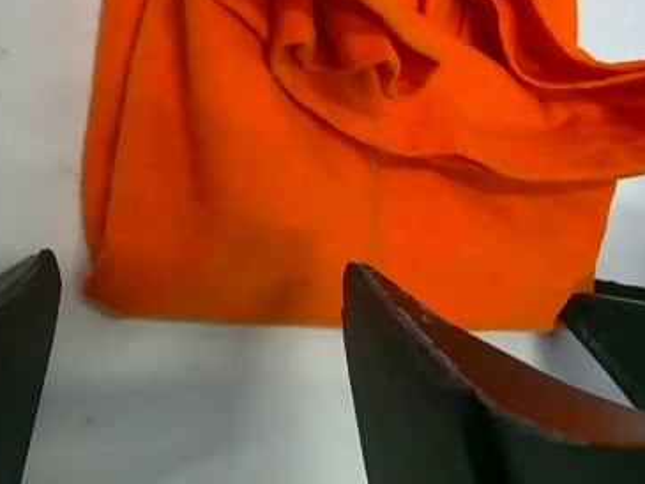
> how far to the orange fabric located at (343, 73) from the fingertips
Approx. 0.065 m
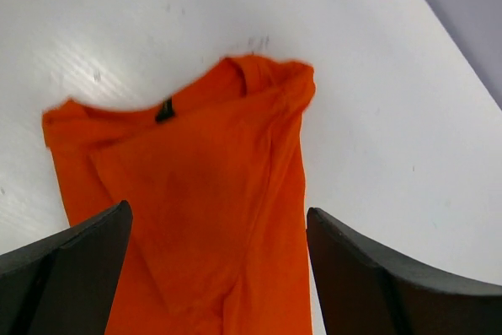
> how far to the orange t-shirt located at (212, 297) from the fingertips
Approx. 0.207 m
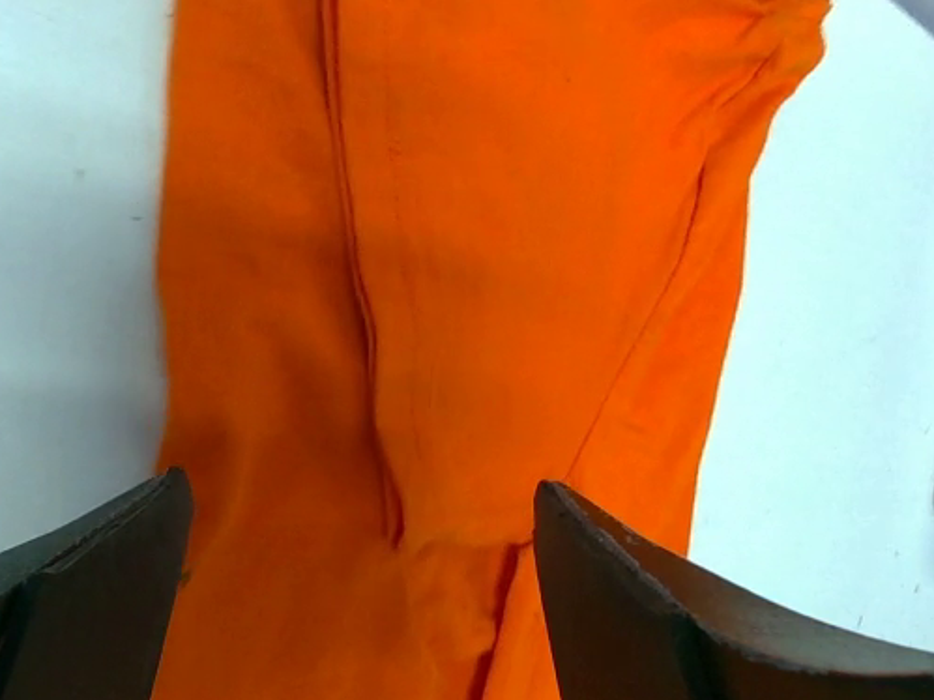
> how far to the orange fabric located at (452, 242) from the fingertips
Approx. 0.103 m
